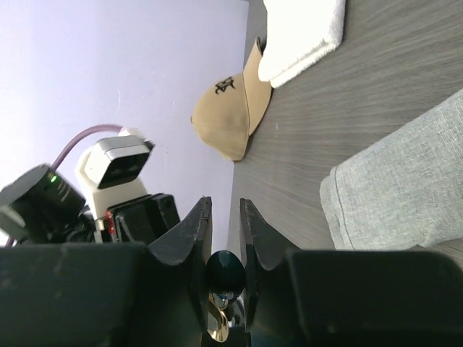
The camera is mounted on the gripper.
Are the gripper fingertips closer than 0.31 m to the shiny golden utensil?
Answer:
yes
